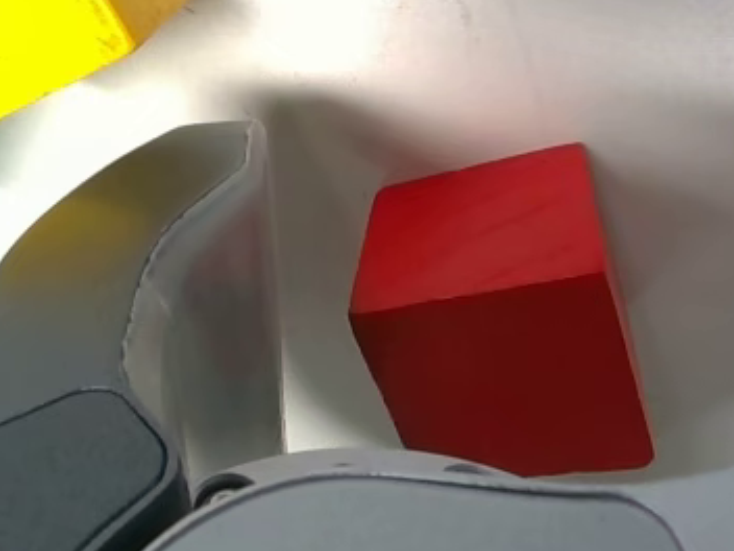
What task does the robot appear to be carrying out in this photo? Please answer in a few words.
Picking up a red block
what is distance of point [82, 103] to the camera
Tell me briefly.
161 mm or so.
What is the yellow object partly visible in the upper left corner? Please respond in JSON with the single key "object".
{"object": "block"}
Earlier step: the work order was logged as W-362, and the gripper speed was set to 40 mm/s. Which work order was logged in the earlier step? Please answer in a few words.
W-362
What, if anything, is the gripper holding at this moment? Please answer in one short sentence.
The gripper does not appear to be holding anything.
